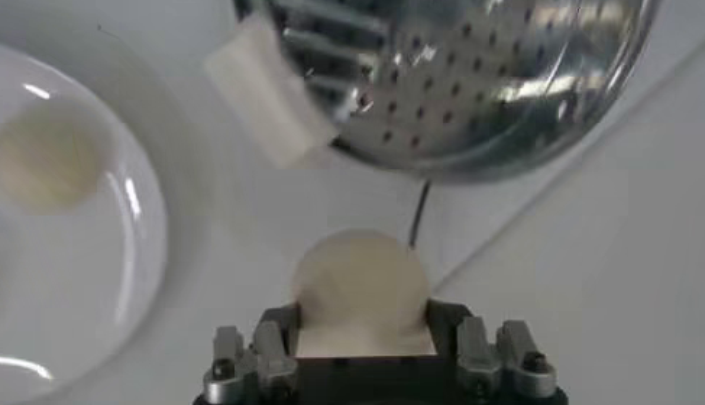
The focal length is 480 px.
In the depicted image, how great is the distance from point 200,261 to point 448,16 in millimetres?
323

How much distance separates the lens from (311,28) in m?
0.342

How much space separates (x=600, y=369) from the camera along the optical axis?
696 millimetres

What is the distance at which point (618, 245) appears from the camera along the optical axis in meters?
0.672

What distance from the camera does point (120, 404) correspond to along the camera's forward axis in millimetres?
477

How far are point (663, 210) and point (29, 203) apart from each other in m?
0.787

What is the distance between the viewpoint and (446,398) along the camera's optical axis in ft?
0.473

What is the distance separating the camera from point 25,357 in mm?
439

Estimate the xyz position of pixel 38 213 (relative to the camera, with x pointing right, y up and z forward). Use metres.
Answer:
(-0.279, -0.010, 0.425)

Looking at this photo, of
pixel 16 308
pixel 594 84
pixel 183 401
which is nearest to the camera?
pixel 594 84

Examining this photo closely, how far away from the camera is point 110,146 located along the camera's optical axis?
1.410 feet

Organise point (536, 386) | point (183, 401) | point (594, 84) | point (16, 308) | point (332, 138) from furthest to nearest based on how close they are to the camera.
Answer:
1. point (183, 401)
2. point (16, 308)
3. point (594, 84)
4. point (332, 138)
5. point (536, 386)

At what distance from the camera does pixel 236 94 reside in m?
0.291

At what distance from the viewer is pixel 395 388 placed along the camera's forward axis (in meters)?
0.149

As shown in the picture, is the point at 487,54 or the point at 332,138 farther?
the point at 487,54

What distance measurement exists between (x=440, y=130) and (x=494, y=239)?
0.876 feet

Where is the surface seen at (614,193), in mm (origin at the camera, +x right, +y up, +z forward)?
(360, 13, 653)

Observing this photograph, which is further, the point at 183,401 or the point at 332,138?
the point at 183,401

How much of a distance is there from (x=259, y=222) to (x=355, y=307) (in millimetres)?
286

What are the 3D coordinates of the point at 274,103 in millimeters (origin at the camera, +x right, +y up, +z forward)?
(-47, 60, 290)

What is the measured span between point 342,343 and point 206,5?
0.361 meters

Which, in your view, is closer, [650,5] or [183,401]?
[650,5]

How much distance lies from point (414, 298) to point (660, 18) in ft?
2.056
